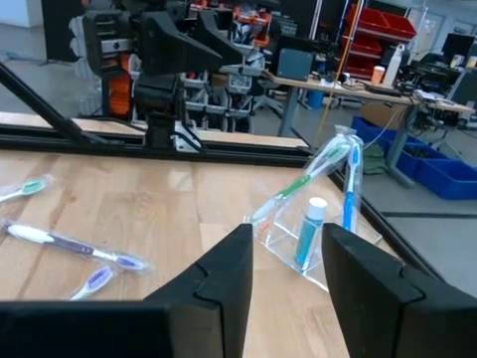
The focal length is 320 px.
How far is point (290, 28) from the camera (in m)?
3.933
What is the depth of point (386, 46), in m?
4.065
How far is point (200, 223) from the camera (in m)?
0.477
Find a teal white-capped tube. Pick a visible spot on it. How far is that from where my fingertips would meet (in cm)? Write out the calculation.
Where the fingertips would meet: pixel (286, 235), depth ≈ 10.9 cm
Teal white-capped tube: pixel (315, 215), depth ≈ 39.6 cm
Ahead = object depth - fingertip depth = 39.6 - 10.9 = 28.7 cm
Right of the fingertips ≈ 6.3 cm
Down from the fingertips ≈ 2.4 cm
Straight-line distance = √(ahead² + right² + down²) = √(28.7² + 6.3² + 2.4²) = 29.5 cm
